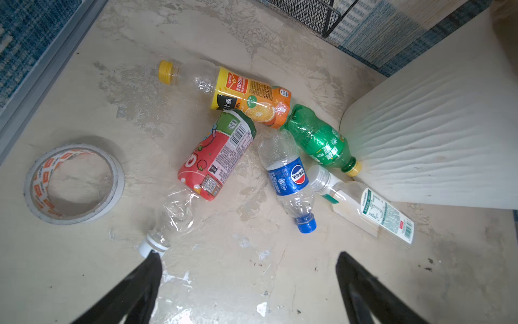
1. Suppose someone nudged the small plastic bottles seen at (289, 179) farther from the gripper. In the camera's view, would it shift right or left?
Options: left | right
right
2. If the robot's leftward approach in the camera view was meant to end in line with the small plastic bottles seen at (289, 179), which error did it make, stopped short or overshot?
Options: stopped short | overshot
overshot
